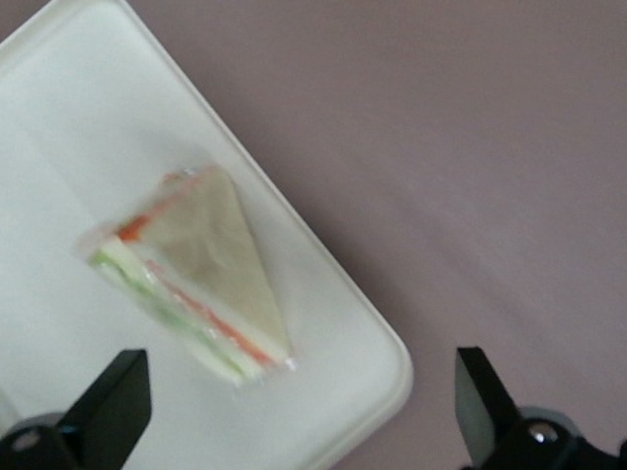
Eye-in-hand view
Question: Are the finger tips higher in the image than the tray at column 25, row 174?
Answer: No.

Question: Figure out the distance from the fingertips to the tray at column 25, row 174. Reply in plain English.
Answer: The distance separating the tray at column 25, row 174 from the fingertips is 32.5 cm.

